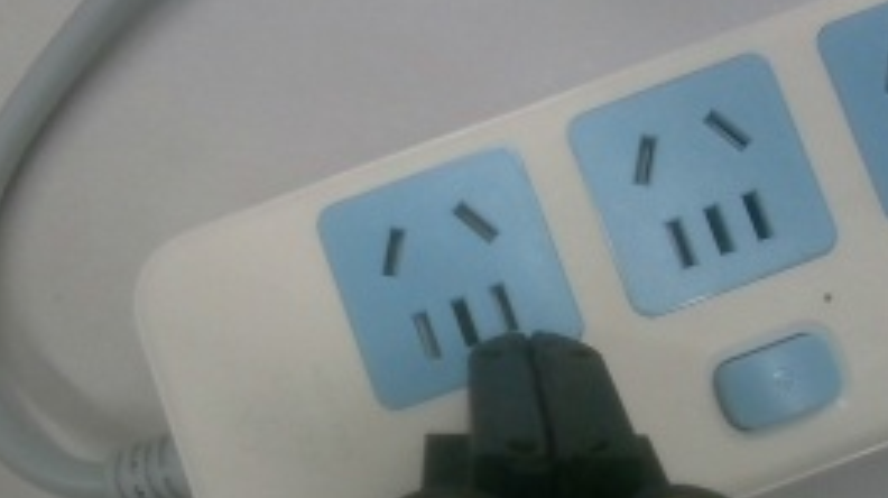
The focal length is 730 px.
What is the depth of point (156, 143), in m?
0.149
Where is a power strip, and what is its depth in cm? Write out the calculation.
Location: (657, 257)
Edge pixels: (602, 78), (752, 493)
Span in pixels = sqrt((752 - 602)**2 + (493 - 78)**2) = 441 px
Physical span ~ 6.9 cm
Depth = focal length * physical span / span in pixels = 730 * 6.9 / 441 = 11.4 cm
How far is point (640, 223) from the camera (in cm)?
11.5
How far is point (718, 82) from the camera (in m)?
0.116
